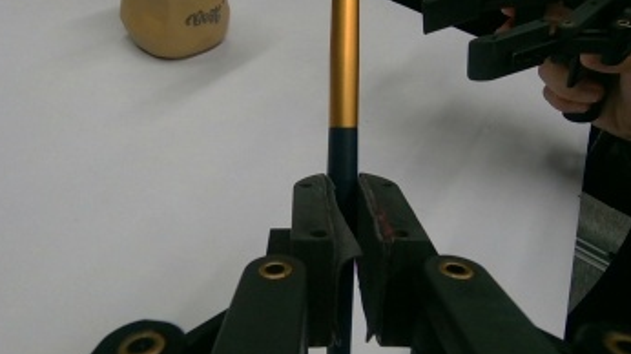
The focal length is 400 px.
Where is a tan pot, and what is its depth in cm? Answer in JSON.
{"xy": [175, 10], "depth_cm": 28.2}
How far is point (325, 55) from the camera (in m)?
0.36
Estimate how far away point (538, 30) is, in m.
0.20
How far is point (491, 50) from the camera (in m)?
0.20
